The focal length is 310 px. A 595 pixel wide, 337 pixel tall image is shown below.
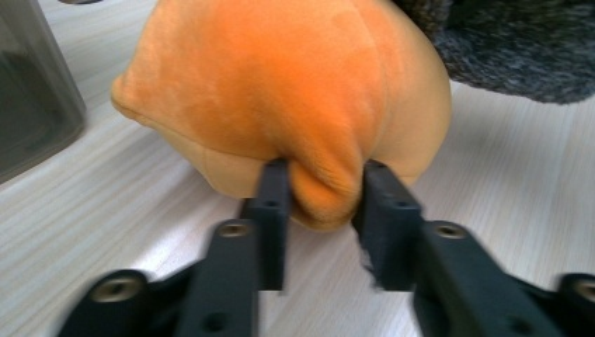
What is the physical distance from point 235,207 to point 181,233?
0.029 metres

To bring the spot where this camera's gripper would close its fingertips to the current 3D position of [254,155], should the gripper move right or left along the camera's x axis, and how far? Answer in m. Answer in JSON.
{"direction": "left", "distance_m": 0.024}

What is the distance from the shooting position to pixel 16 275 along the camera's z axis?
130mm

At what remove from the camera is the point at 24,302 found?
0.124m

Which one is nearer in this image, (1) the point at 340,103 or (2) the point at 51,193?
(1) the point at 340,103

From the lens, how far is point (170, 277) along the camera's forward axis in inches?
2.61

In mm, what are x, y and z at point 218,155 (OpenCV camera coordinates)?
(-28, -5, 108)

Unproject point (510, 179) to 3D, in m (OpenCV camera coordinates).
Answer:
(0.132, 0.006, 0.188)

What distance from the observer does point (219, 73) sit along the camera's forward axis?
0.109 m

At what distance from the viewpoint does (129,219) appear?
14.9cm

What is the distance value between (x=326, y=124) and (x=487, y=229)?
0.434 ft

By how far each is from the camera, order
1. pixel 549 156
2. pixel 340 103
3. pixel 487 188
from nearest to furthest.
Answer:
1. pixel 340 103
2. pixel 487 188
3. pixel 549 156

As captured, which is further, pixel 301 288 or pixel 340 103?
pixel 301 288

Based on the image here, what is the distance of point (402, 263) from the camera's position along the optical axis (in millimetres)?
79

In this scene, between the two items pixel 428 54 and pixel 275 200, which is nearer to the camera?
pixel 275 200

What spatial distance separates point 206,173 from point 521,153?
20.4 cm

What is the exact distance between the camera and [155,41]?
0.106 meters

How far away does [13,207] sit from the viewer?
0.148m

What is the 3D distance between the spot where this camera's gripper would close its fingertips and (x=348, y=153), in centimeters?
2.9

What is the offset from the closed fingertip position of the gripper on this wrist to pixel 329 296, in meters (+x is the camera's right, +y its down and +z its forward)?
(0.004, 0.050, 0.022)

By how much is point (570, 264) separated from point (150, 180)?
0.224 m

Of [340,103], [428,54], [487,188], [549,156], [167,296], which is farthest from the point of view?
[549,156]

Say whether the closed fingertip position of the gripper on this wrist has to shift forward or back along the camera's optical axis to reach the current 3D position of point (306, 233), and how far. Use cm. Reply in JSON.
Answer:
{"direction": "forward", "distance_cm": 4.0}

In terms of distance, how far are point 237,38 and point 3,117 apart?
12.2cm

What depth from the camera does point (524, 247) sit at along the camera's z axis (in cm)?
15.9

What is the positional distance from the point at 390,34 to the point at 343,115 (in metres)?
0.046

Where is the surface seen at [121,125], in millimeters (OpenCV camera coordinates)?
(-108, -26, 186)
